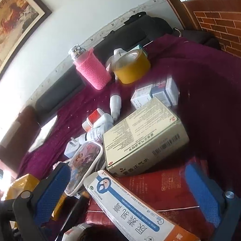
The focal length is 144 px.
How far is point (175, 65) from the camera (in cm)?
29.7
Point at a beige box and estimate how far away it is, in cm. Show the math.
Location: (146, 139)
Edge pixels: (106, 166), (177, 115)
Size in pixels = sqrt((177 - 106)^2 + (166 - 115)^2) = 87 px
Actual size ≈ 10.0 cm
Distance from the camera = focal length * actual size / size in pixels = 144 * 10.0 / 87 = 16.6 cm
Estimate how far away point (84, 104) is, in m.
0.491
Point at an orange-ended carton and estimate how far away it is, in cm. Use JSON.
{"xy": [138, 221], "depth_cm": 9.5}
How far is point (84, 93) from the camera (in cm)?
60.1
